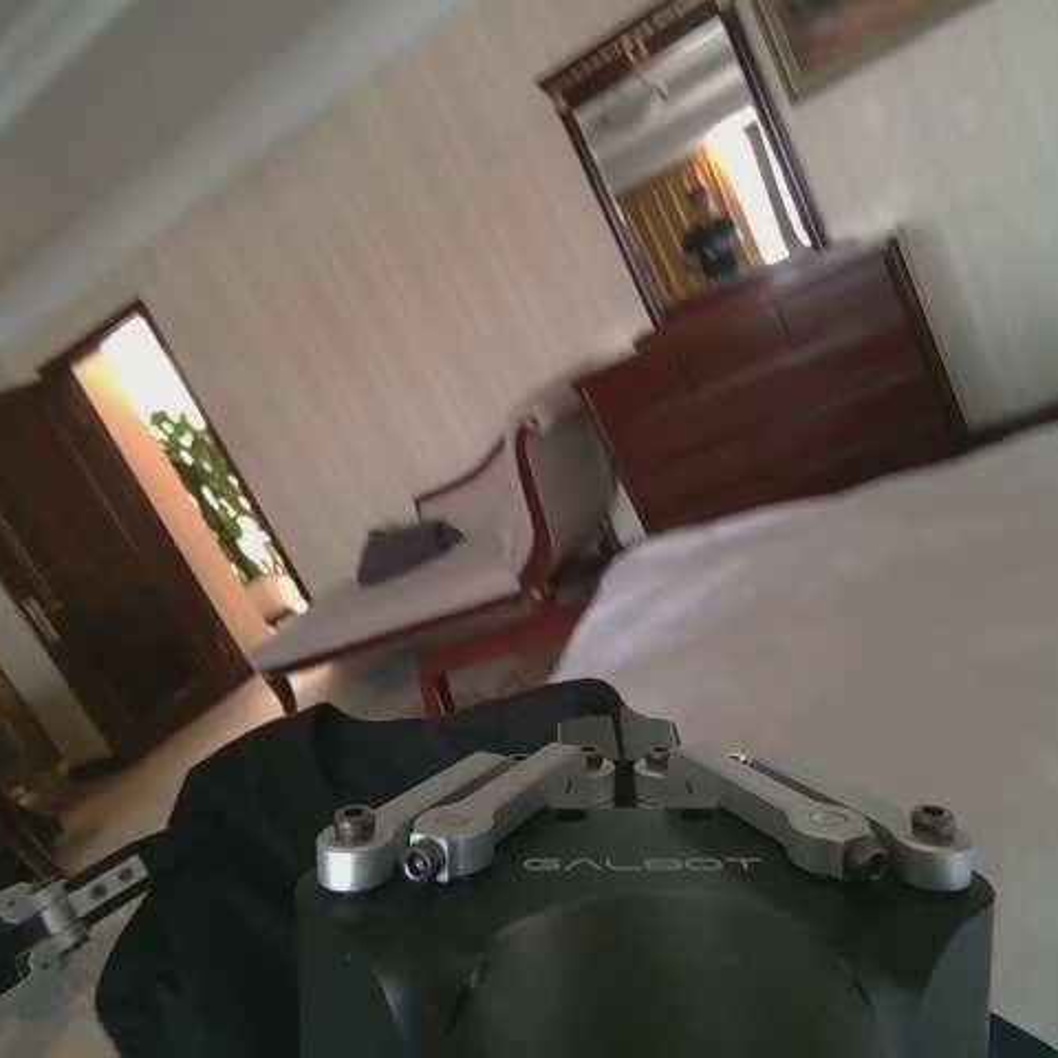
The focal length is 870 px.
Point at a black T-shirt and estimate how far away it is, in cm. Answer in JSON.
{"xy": [708, 241], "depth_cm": 315.7}
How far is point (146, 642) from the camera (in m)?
4.648
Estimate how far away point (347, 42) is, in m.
3.361
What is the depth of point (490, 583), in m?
3.224
